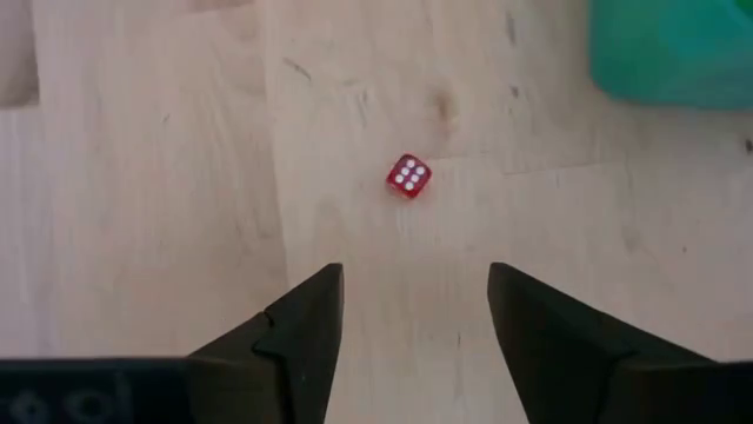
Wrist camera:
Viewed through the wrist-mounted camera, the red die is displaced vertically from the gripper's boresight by 1.5 centimeters up.
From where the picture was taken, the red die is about 15.4 centimeters away.
